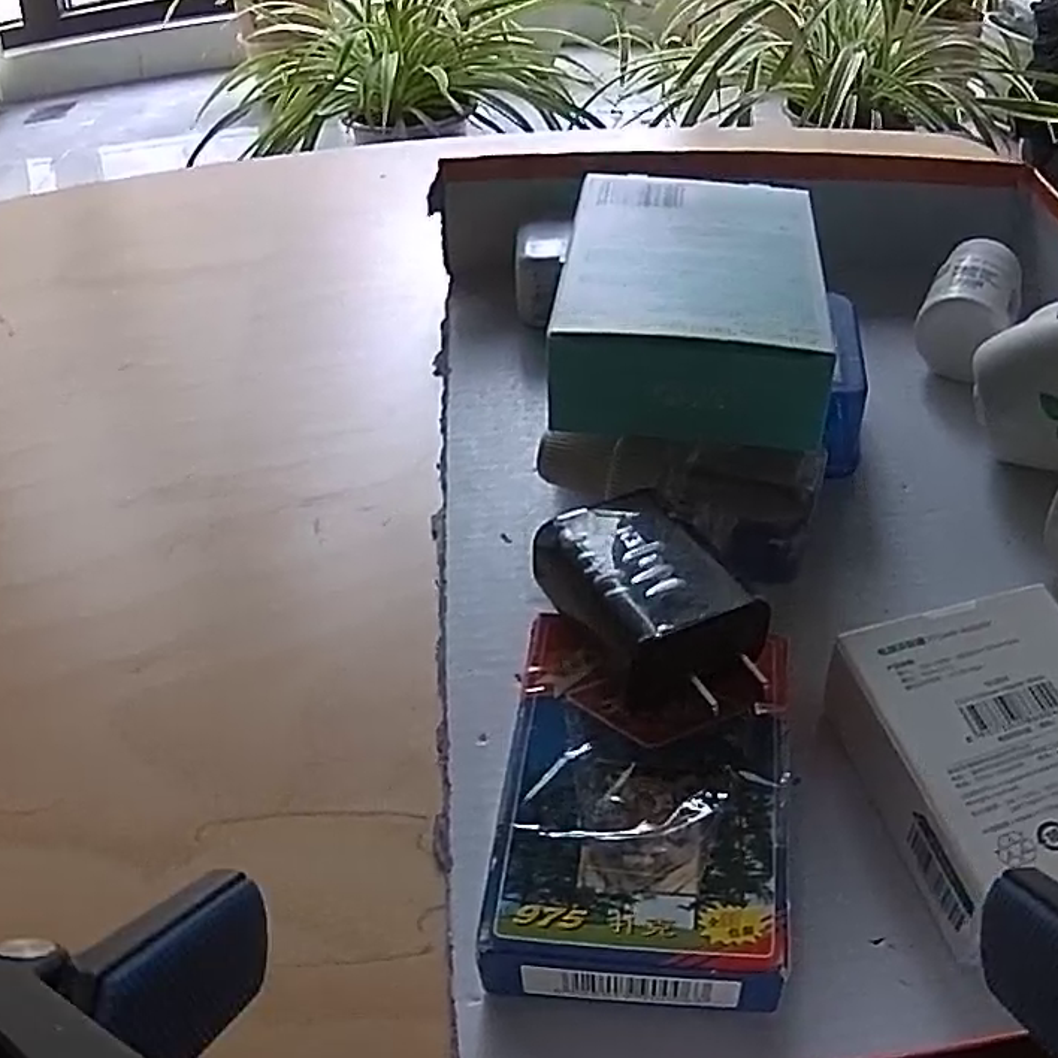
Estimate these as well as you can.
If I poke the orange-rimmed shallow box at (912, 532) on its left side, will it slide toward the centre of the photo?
no
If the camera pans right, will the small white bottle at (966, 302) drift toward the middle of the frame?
yes
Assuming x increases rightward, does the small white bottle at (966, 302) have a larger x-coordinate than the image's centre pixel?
yes
